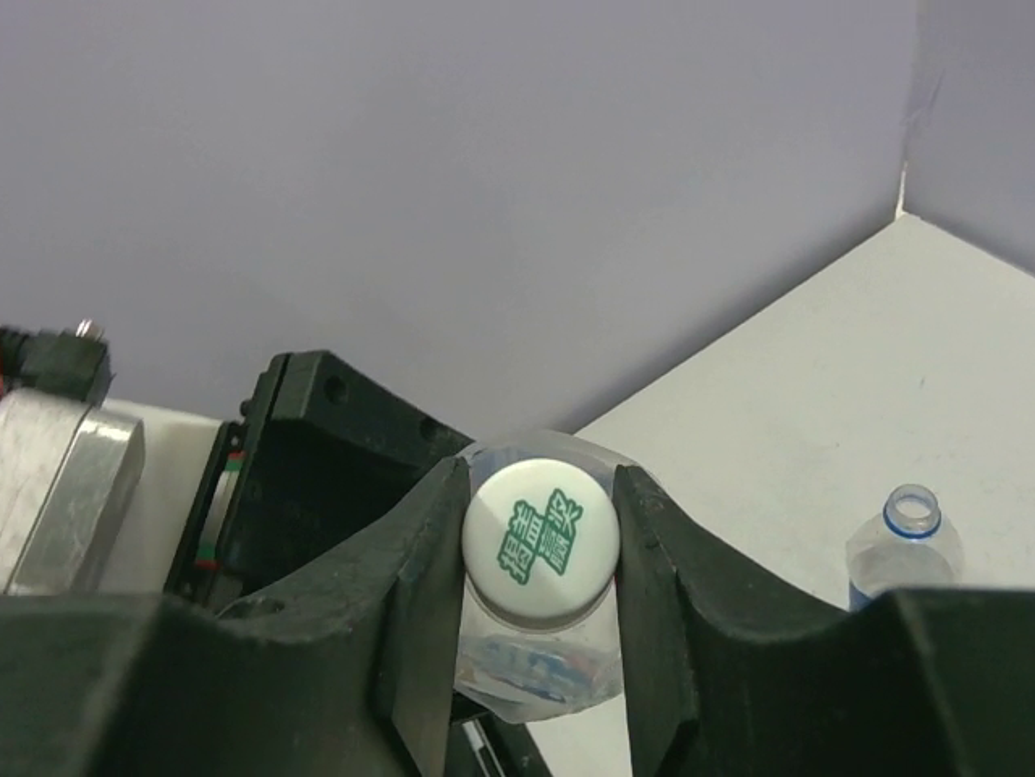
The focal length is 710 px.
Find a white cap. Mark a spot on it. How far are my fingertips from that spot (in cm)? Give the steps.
Where the fingertips would meet: at (540, 474), depth: about 14.9 cm
White cap: at (542, 538), depth: about 12.5 cm
Forward = object depth - fingertip depth = 12.5 - 14.9 = -2.4 cm
Right of the fingertips: about 0.1 cm
Down from the fingertips: about 0.8 cm
Distance = sqrt(forward^2 + right^2 + down^2) = sqrt((-2.4)^2 + 0.1^2 + 0.8^2) = 2.5 cm
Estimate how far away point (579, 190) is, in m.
0.62
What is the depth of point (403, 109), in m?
0.50
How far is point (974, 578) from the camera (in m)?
0.58
